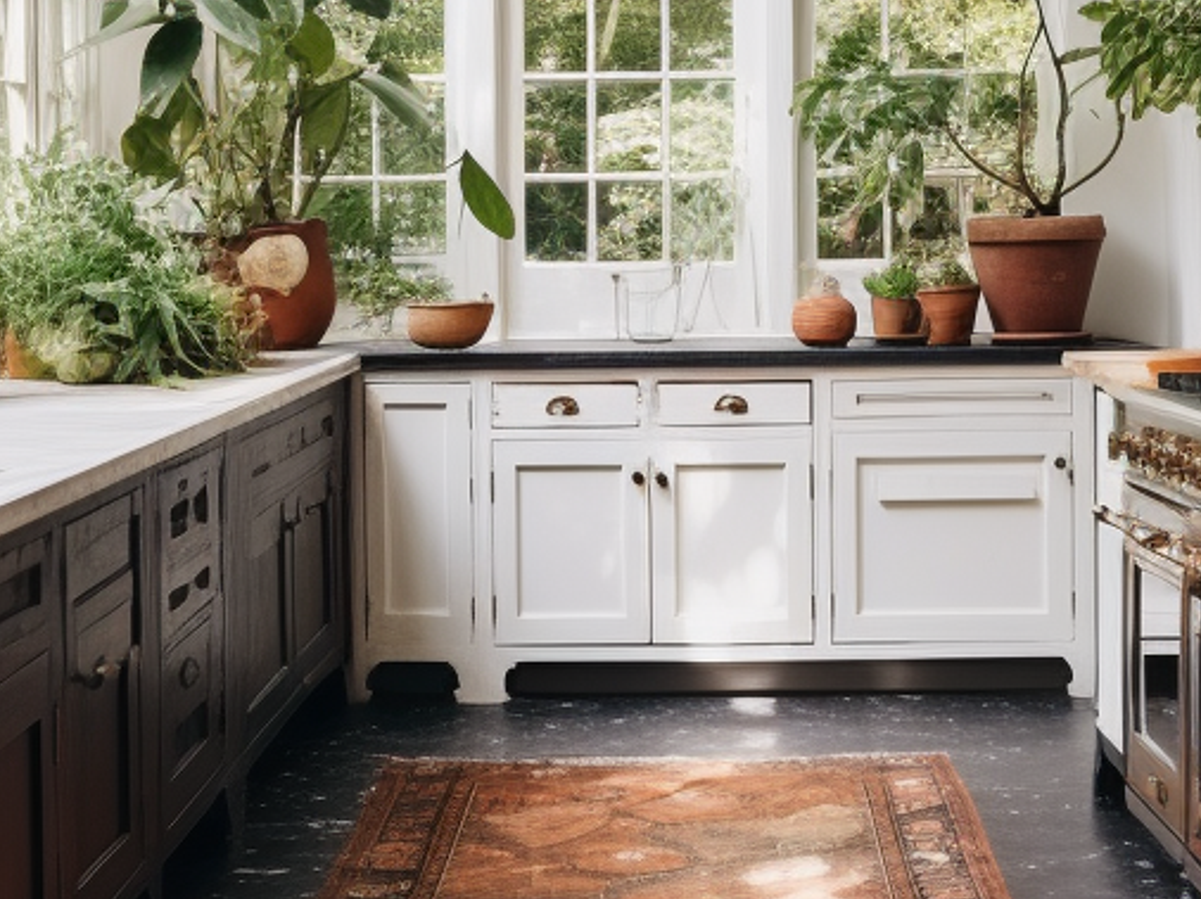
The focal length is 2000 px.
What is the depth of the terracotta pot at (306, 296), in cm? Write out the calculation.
Opposite edges: (287, 219), (287, 349)
True size: about 32.8 cm
Apparent size = 349 - 219 = 130 px
Depth = focal length * true size / apparent size = 2000 * 32.8 / 130 = 504.6 cm
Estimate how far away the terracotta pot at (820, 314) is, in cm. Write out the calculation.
Opposite edges: (819, 270), (819, 348)
True size: about 20.2 cm
Apparent size = 348 - 270 = 78 px
Depth = focal length * true size / apparent size = 2000 * 20.2 / 78 = 517.9 cm
